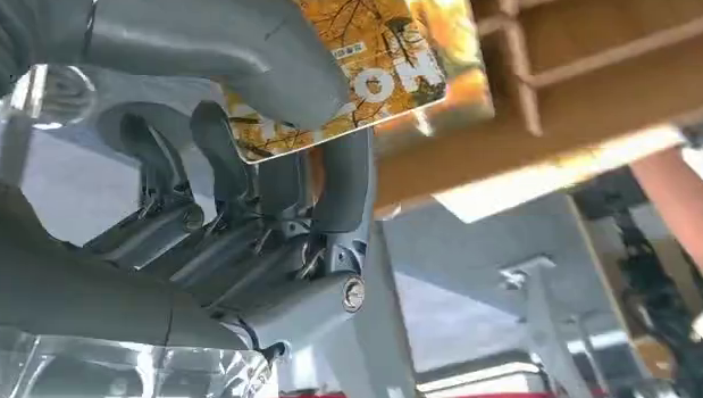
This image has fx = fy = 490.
From where the picture was taken, point [386, 367] is about 1.32 m away.
From where the picture was taken, point [44, 104] is about 1.29 m away.
From where the picture was taken, point [557, 247] is about 3.30 m away.
